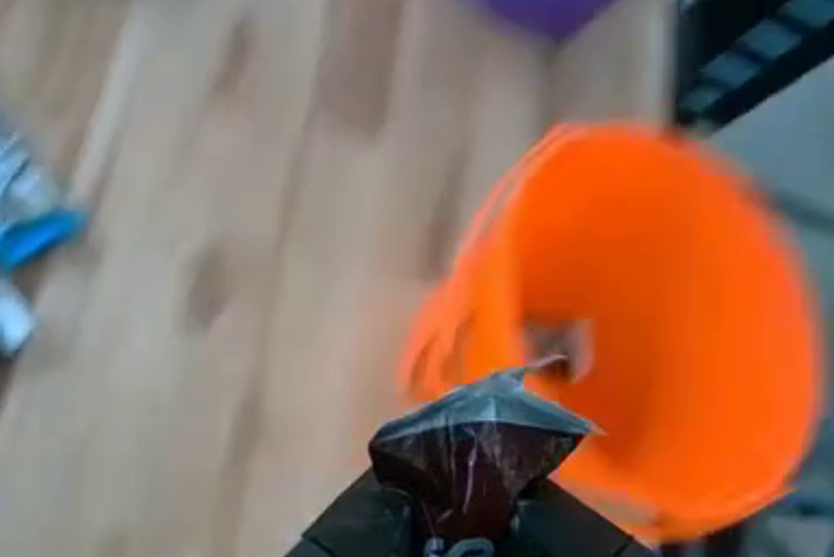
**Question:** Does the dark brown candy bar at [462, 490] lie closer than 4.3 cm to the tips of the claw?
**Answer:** yes

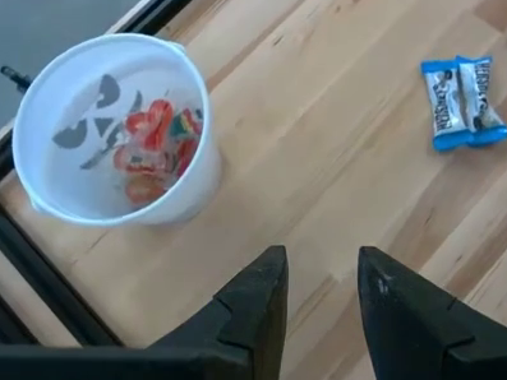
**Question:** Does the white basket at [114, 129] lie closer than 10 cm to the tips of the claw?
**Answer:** no

